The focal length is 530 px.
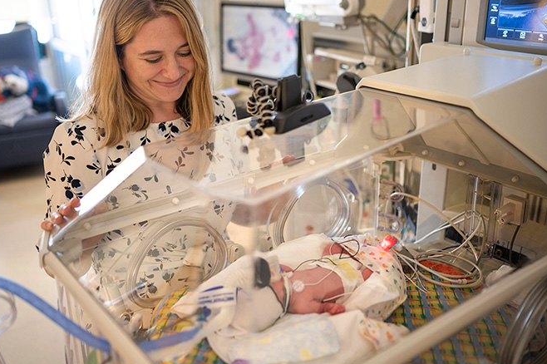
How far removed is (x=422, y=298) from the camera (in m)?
1.25

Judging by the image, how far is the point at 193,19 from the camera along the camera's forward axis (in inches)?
57.1

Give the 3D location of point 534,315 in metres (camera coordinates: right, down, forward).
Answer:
(0.53, 0.27, 1.07)

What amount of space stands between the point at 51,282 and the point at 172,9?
1.98 m

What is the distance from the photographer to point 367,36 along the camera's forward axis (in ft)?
9.06

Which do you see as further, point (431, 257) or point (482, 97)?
point (431, 257)

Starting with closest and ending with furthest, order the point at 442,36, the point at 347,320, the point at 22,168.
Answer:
the point at 347,320 < the point at 442,36 < the point at 22,168

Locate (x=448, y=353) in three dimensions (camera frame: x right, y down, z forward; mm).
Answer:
(346, 339, 1044)

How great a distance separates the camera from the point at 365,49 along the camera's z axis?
2.78 metres

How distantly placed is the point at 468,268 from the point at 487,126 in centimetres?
42

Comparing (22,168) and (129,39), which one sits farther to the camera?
(22,168)

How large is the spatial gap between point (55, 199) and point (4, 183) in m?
3.27

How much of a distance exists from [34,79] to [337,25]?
315cm

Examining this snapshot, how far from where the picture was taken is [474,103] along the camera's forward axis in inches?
44.6

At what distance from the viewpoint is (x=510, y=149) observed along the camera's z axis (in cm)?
116

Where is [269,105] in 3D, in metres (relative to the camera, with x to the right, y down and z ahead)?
(-0.01, -0.17, 1.14)

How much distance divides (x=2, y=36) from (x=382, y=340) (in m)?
5.07

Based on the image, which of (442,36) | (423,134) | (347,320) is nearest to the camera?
(347,320)

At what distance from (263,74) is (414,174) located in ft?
7.38

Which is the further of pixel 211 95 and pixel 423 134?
pixel 211 95

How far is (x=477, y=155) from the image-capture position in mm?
1329

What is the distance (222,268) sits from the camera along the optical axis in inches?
49.7

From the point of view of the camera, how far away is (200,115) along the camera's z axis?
158 cm
